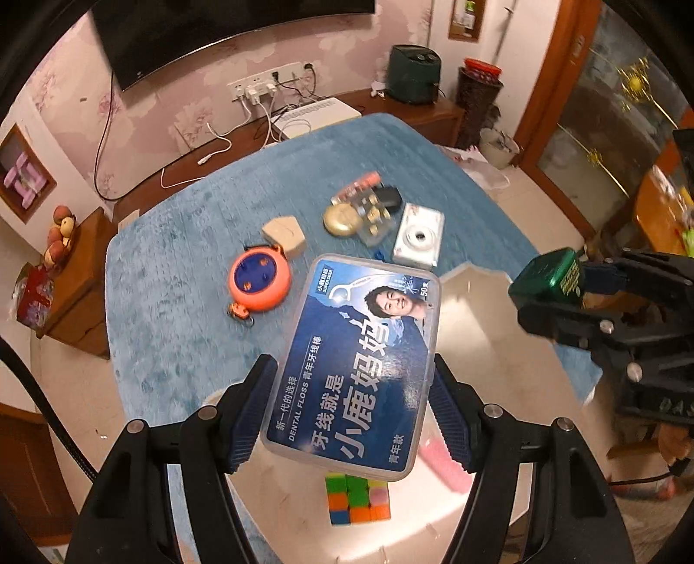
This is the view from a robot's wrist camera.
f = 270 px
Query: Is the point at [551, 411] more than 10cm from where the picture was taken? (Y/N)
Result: Y
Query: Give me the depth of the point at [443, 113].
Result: Its depth is about 101.3cm.
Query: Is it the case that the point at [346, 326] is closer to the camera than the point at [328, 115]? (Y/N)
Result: Y
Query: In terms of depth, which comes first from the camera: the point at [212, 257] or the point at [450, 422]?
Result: The point at [450, 422] is closer.
